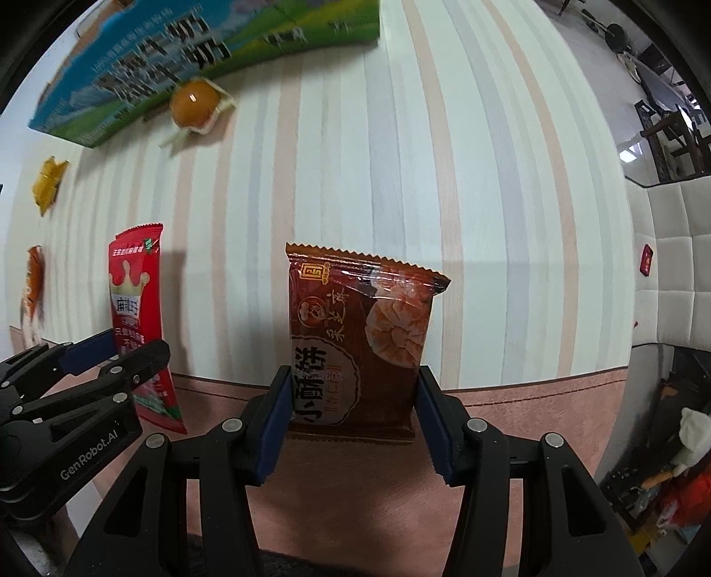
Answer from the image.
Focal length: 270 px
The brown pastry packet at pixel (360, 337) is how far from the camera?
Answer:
109mm.
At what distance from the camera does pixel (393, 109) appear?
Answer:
152mm.
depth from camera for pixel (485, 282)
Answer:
155mm.
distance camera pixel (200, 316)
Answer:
178mm.
